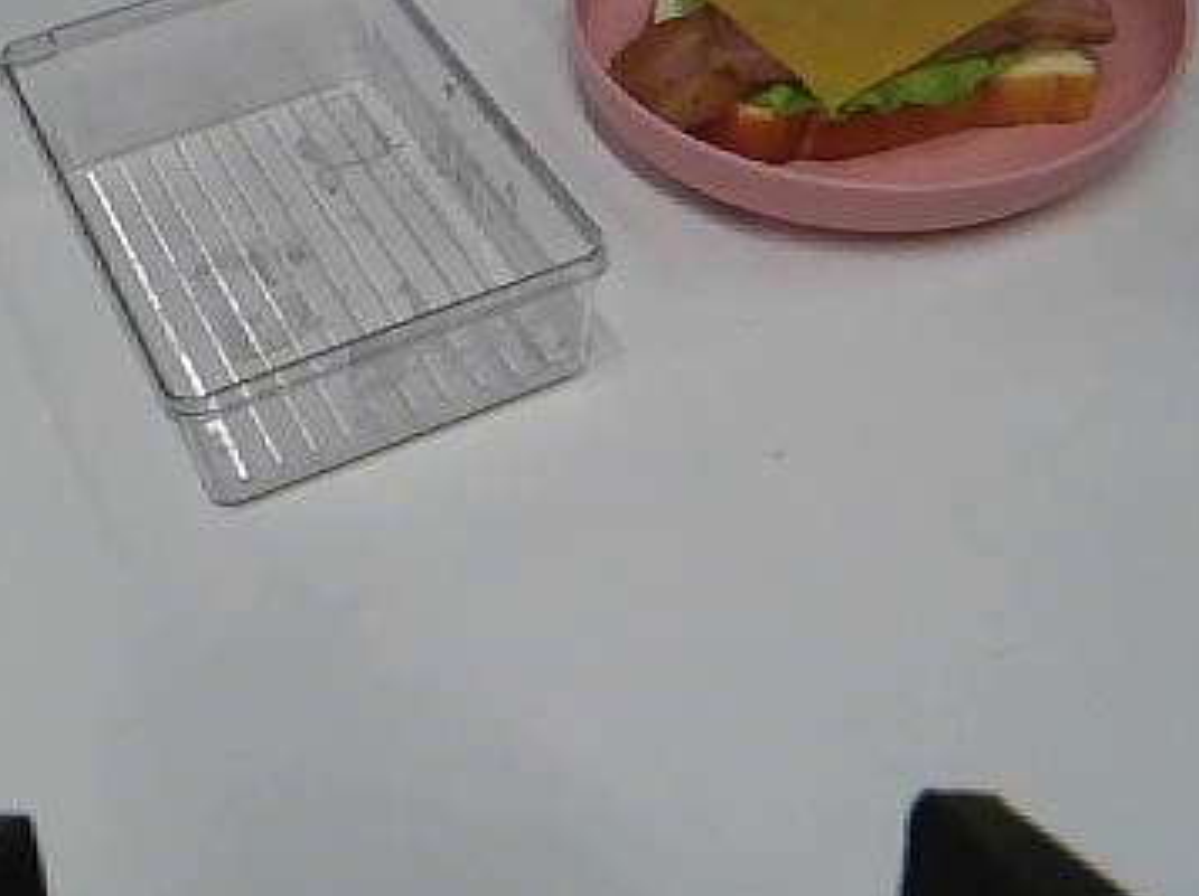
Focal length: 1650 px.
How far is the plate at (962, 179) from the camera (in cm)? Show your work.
Real size ≈ 20.4 cm
Opposite edges: (572, 33), (1190, 33)
Apparent size = 1190 - 572 = 618 px
Distance = focal length × real size / apparent size = 1650 × 20.4 / 618 = 54.5 cm
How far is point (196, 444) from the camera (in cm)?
46.1
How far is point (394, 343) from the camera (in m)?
0.456
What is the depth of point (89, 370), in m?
0.515
